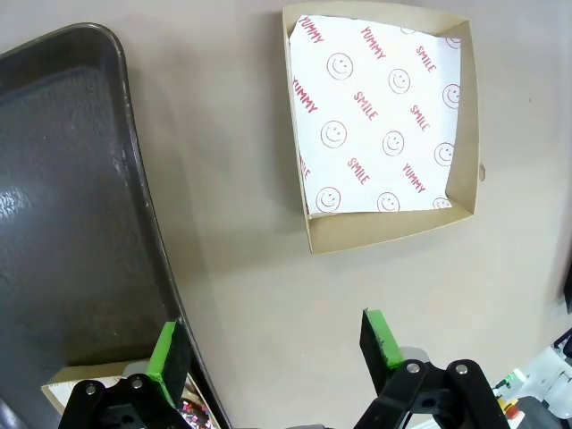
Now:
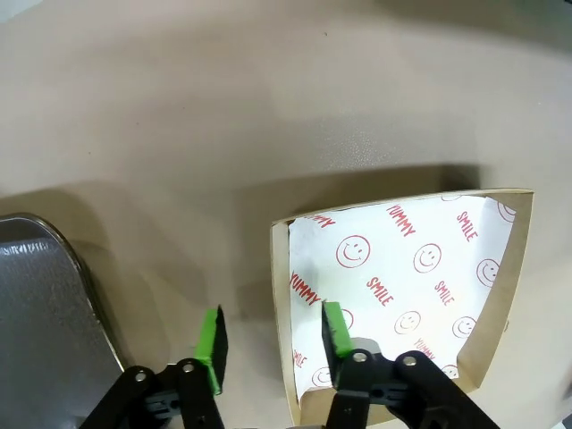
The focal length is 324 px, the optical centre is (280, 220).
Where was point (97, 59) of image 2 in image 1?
out of view
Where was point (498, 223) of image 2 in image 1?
[450, 54]
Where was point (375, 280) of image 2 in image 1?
[360, 94]
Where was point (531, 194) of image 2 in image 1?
[467, 22]
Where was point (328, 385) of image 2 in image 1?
[331, 211]
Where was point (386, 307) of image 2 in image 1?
[372, 121]
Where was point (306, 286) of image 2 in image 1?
[305, 93]
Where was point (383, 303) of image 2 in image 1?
[370, 117]
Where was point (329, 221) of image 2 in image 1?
[319, 37]
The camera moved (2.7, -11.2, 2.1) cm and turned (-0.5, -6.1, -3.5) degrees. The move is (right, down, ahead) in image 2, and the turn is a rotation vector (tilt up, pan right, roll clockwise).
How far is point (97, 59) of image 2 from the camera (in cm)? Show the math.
Same point in image 1: out of view, so can't triangulate
Depth by eye ≈ 11.9 cm
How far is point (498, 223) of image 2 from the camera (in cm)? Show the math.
Same point in image 1: (450, 54)
Lens distortion: too large to triangulate
Depth by eye ≈ 15.0 cm
